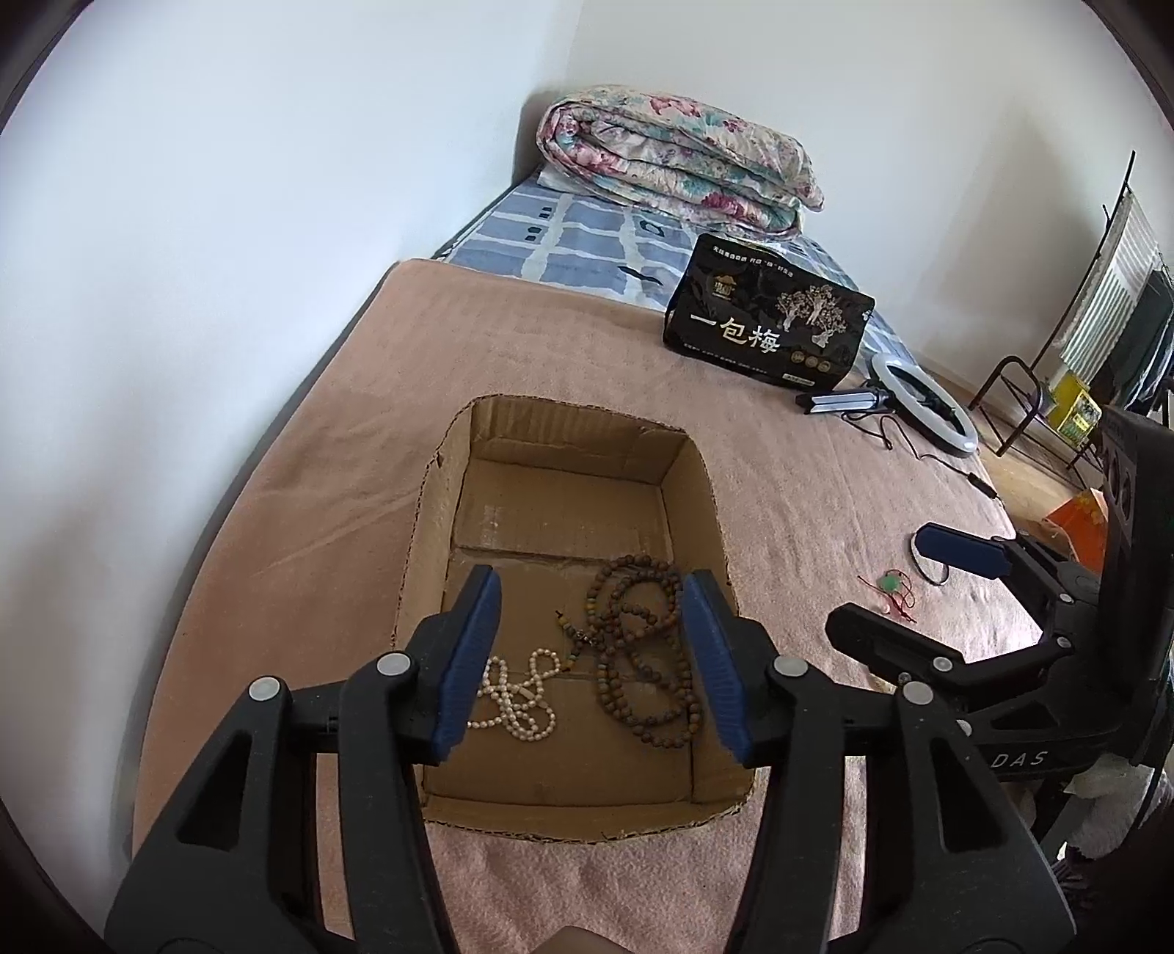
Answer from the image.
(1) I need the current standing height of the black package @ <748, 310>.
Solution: As it sits, the black package @ <748, 310> is 13.4 centimetres tall.
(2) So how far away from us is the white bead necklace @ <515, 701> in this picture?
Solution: The picture puts the white bead necklace @ <515, 701> at a depth of 22.4 centimetres.
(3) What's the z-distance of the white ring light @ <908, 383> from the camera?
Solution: Relative to the camera, the white ring light @ <908, 383> sits at a depth of 71.3 centimetres.
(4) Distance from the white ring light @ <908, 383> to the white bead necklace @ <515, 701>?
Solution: The white bead necklace @ <515, 701> and the white ring light @ <908, 383> are 87.0 centimetres apart.
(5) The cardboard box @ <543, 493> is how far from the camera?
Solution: Measured from the camera, the cardboard box @ <543, 493> is 33.0 centimetres away.
